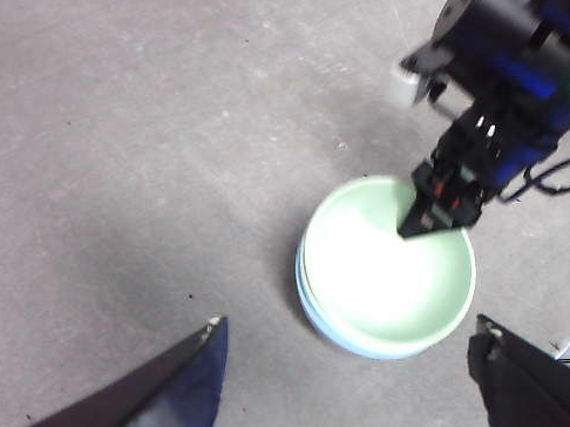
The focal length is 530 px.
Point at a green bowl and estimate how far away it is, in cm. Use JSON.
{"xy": [391, 296], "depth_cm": 44.1}
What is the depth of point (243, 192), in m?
0.534
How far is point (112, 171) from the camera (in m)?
0.526
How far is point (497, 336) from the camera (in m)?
0.116
